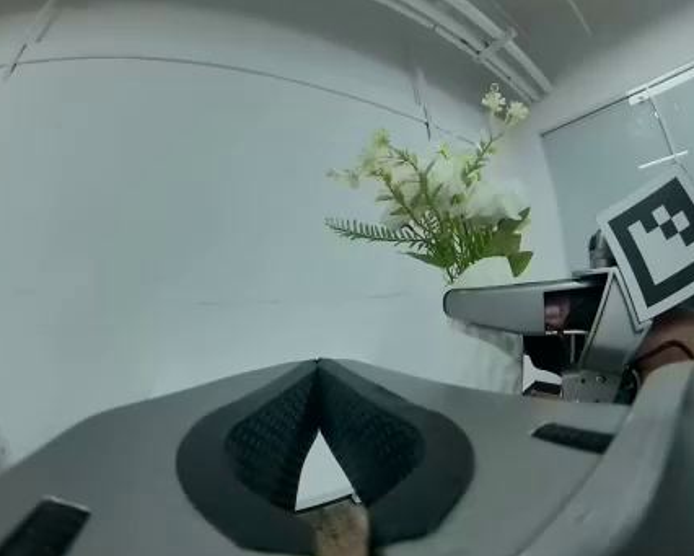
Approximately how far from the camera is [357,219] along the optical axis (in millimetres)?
1258

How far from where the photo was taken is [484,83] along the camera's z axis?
214.4 centimetres

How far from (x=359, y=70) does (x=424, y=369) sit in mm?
1976

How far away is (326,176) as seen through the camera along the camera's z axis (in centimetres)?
117.4

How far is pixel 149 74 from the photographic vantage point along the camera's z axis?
28.31 inches

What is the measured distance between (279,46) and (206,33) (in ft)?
1.475

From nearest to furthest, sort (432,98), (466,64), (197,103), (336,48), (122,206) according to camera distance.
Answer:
(122,206)
(197,103)
(336,48)
(432,98)
(466,64)

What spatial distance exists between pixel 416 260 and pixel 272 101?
47.20 inches

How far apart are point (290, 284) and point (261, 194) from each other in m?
0.430

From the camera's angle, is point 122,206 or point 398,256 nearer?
point 122,206

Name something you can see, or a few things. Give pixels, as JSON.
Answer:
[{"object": "flowers", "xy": [448, 194]}]

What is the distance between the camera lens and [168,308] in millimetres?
840

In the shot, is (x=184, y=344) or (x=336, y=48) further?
(x=336, y=48)

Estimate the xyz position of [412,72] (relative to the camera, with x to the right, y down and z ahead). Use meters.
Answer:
(0.582, -1.638, 1.556)

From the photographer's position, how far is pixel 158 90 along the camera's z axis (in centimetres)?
75.7

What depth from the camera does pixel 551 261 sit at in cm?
212.9

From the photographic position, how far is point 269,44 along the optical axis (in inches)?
39.75

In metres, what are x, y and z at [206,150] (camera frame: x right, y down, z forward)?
(-0.630, -0.554, 0.893)
